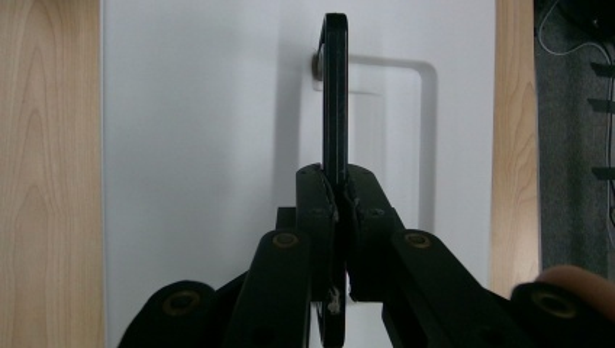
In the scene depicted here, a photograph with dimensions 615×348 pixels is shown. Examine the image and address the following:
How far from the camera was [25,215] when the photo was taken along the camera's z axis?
241 mm

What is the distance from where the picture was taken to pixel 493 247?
0.32 metres

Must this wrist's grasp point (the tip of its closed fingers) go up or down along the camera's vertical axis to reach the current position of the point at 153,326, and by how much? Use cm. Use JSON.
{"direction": "down", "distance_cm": 1.8}

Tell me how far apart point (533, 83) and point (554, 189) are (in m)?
0.99

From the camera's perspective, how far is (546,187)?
1.08 m

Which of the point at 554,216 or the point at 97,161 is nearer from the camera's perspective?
the point at 97,161

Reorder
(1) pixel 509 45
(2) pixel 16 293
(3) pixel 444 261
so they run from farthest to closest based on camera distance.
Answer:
1. (1) pixel 509 45
2. (2) pixel 16 293
3. (3) pixel 444 261

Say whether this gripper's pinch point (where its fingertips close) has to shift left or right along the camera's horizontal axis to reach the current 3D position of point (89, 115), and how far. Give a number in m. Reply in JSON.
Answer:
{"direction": "left", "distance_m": 0.184}

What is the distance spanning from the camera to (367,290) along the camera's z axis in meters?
0.08

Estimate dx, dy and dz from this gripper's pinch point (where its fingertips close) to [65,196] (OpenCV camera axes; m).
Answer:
(-0.199, 0.009, 0.135)

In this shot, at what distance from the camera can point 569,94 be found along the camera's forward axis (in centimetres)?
111.5

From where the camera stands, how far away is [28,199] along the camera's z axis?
9.52 inches

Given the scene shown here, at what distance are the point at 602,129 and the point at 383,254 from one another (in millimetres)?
1520

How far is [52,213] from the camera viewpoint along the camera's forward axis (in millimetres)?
245

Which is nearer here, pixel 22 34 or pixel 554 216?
pixel 22 34

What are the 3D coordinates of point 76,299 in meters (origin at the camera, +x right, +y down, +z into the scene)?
(-0.181, 0.098, 0.246)

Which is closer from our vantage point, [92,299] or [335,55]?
[335,55]

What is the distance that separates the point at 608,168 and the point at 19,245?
161.2cm

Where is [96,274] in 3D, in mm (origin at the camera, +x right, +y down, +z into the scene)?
(-168, 80, 250)

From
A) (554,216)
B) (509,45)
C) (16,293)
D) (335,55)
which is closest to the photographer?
(335,55)

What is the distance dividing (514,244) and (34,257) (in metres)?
0.44

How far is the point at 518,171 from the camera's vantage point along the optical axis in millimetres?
332

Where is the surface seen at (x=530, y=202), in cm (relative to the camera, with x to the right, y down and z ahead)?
(24.0, 2.9, 33.4)

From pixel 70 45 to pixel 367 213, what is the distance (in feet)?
0.95

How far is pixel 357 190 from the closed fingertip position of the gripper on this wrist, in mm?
22

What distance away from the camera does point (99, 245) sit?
251mm

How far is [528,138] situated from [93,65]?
0.42 meters
